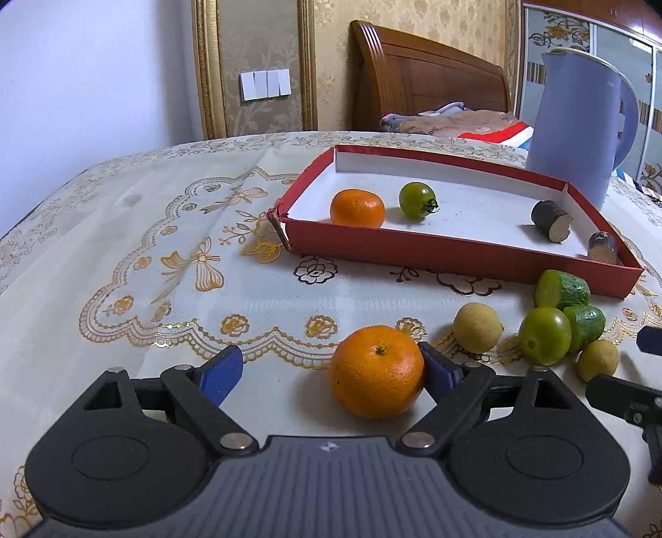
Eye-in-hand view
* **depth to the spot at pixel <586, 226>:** 10.2 inches
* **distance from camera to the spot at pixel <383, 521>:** 1.5 inches
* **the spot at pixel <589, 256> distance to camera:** 8.2 inches
